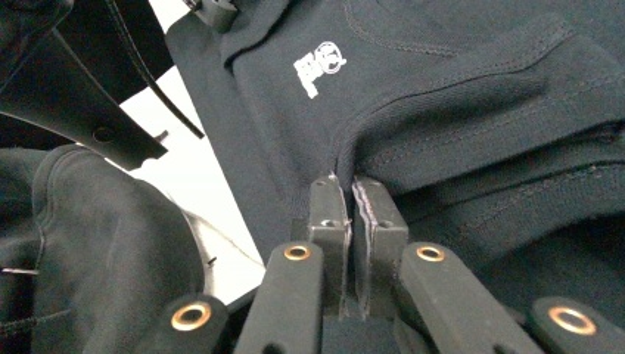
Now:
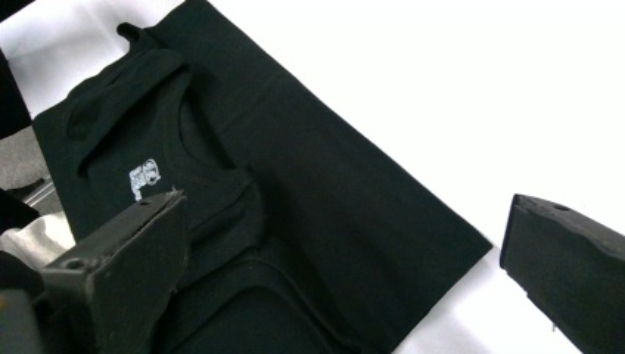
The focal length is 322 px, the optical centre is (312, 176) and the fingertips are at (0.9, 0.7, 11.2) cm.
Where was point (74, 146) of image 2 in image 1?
[223, 39]
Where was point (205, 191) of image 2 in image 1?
[442, 62]
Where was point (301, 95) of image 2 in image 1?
out of view
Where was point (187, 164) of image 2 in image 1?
[401, 30]
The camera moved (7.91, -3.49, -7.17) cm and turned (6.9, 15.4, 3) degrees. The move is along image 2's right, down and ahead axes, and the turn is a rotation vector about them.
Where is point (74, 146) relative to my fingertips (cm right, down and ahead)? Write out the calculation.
Match in image 1: (223, 39)
Lens distortion: small
Without the rotation = (223, 39) rotated by (-6.9, -15.4, -3) degrees = (119, 77)
Parallax in y = 77 - 146 = -69 px
Pixels from centre = 77 - 176 = -99 px
Depth = (focal length × move down - pixels from centre × move ahead) / parallax = (322 × (-3.49) - (-99) × (-7.17)) / (-69) = (-1123.78 - 709.83) / (-69) = -1833.61 / (-69) = 26.6 cm
Right of the camera ≈ -19.9 cm
Down from the camera ≈ -2.5 cm
From the fingertips = (right, down, depth) - fingertips = (-19.9, -2.5, 26.6) - (0.9, 0.7, 11.2) = (-20.8, -3.2, 15.4) cm
Is that point where the fingertips would close? no
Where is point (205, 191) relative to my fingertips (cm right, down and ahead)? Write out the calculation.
Match in image 1: (442, 62)
Lens distortion: small
Without the rotation = (442, 62) rotated by (-6.9, -15.4, -3) degrees = (342, 106)
Parallax in x = 342 - 205 = 137 px
Pixels from centre = 342 - 312 = 30 px
Depth = (focal length × move right - pixels from centre × move ahead) / parallax = (322 × 7.91 - 30 × (-7.17)) / 137 = (2547.02 - (-215.1)) / 137 = 2762.12 / 137 = 20.2 cm
Right of the camera = (x - centre x) × depth / focal length = (205 - 312) × 20.2 / 322 = -6.7 cm
Down from the camera = (y - centre y) × depth / focal length = (191 - 176) × 20.2 / 322 = 0.9 cm
From the fingertips = (right, down, depth) - fingertips = (-6.7, 0.9, 20.2) - (0.9, 0.7, 11.2) = (-7.6, 0.2, 9.0) cm
Is that point where the fingertips would close? no
